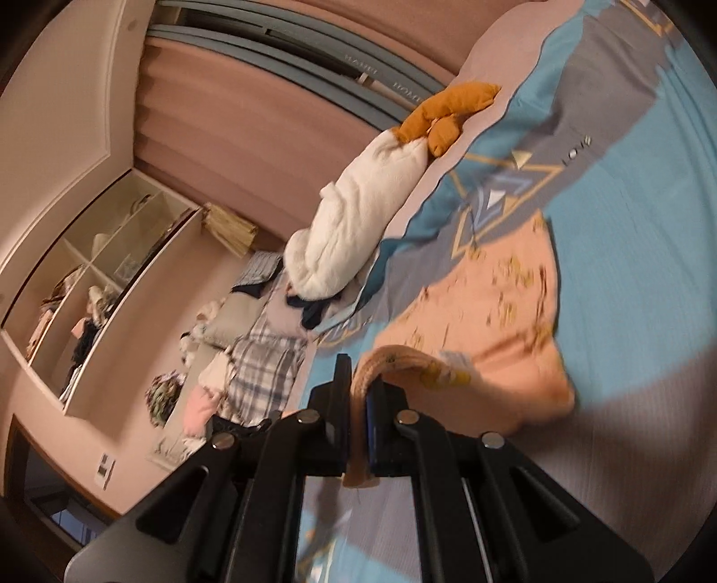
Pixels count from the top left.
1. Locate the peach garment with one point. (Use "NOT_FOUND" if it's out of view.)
(488, 306)
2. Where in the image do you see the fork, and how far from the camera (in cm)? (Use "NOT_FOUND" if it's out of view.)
NOT_FOUND
